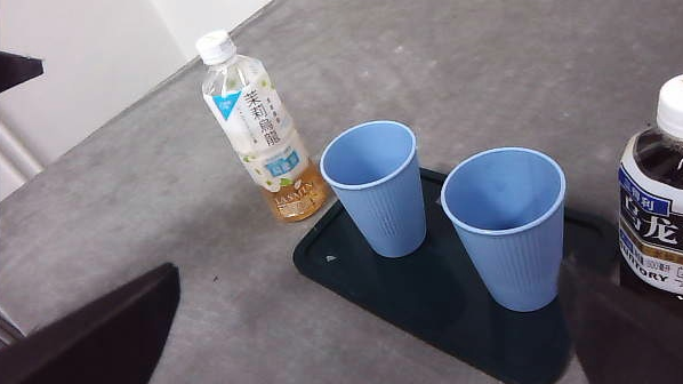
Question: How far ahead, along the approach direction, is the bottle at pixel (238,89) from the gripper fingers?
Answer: 33.8cm

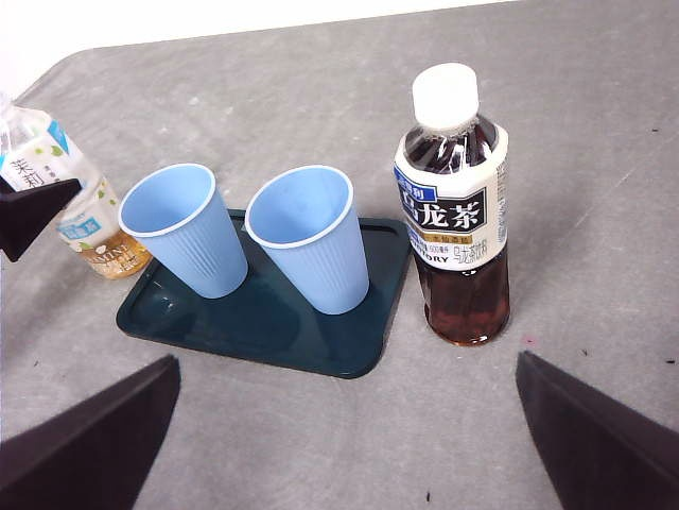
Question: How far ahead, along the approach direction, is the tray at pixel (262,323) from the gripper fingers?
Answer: 26.7cm

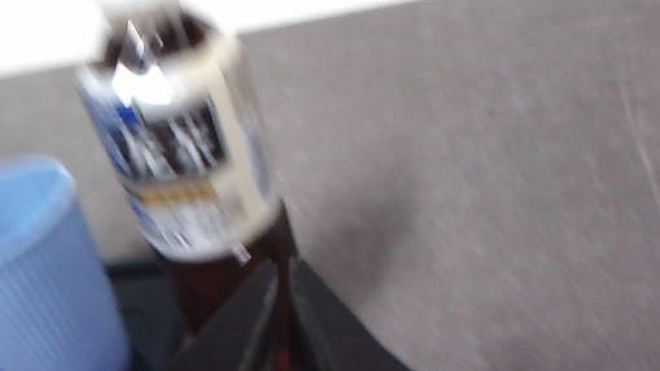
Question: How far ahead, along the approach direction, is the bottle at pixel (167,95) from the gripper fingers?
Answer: 7.7cm

